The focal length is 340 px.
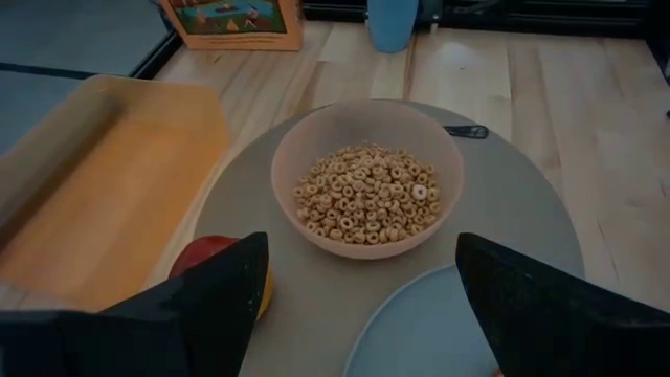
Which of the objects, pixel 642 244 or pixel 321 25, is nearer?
pixel 642 244

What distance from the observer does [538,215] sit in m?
0.339

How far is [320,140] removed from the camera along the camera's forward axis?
0.365 meters

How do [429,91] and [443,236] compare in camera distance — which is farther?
[429,91]

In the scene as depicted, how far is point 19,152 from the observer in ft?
1.194

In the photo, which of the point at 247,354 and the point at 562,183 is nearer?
the point at 247,354

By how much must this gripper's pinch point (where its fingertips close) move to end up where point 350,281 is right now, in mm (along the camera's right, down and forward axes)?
(2, 62, 201)

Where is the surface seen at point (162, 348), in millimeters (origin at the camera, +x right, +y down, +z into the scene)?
(-27, 24, 52)

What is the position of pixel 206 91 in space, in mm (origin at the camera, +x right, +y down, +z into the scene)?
(-150, -115, 386)

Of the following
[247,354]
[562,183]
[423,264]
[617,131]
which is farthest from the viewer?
[617,131]

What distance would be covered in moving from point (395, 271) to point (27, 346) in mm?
297

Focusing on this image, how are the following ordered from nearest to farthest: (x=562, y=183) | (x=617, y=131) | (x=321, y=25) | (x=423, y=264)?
1. (x=423, y=264)
2. (x=562, y=183)
3. (x=617, y=131)
4. (x=321, y=25)

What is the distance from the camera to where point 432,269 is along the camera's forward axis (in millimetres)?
312

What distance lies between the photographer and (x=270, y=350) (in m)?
0.279

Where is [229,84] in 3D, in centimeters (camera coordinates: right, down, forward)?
(-16.0, -16.0, 50.4)

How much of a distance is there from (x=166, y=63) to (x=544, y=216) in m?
0.579

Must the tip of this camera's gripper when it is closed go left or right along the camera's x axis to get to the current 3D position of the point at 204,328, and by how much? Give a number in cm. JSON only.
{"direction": "left", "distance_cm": 3.6}

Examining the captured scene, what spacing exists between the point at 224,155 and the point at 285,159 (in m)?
0.128

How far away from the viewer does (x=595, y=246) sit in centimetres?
31.7

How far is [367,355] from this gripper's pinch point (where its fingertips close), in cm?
19.0

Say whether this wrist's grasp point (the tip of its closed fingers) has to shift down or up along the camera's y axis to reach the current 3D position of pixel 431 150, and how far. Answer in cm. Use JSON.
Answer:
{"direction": "up", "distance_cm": 6.1}

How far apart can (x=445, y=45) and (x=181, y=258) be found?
48.4 cm

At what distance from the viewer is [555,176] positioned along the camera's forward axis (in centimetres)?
36.7

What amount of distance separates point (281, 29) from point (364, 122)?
25.8 cm

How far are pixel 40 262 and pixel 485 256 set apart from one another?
0.426m

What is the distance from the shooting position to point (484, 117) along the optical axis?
0.428 meters

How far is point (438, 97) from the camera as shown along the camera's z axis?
455 millimetres
